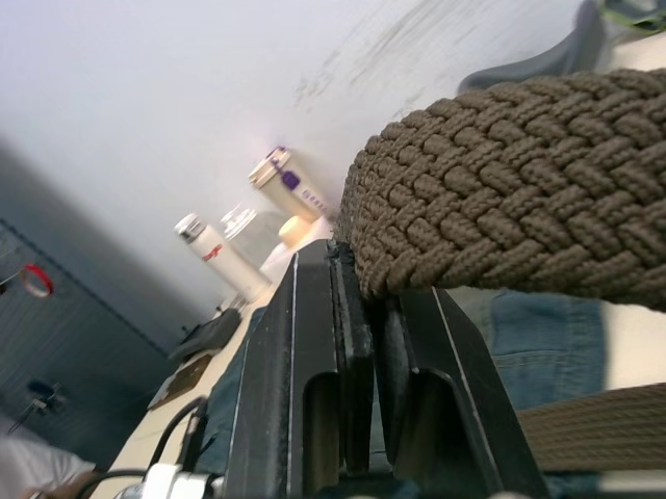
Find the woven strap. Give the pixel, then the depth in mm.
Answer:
(498, 198), 60 mm

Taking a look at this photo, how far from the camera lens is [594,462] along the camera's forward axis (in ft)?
0.634

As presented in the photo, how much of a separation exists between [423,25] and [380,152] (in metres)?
0.627

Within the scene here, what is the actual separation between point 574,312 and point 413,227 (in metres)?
0.260

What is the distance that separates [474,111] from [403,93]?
25.58 inches

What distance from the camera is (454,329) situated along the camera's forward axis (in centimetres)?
6.6

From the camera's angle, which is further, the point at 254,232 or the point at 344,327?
the point at 254,232

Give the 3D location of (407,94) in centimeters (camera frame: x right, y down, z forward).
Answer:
(12.2, -24.8, 66.5)

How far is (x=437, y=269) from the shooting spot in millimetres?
61

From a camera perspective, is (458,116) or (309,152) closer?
(458,116)

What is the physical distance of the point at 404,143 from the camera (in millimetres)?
72

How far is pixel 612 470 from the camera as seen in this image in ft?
0.609

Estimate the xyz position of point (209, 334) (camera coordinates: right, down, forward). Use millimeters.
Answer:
(-261, 188, 865)

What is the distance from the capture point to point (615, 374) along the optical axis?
222mm

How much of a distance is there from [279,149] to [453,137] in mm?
738

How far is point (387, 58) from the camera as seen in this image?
646 millimetres

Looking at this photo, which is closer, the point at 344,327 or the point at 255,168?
the point at 344,327

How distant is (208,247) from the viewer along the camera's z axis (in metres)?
0.830
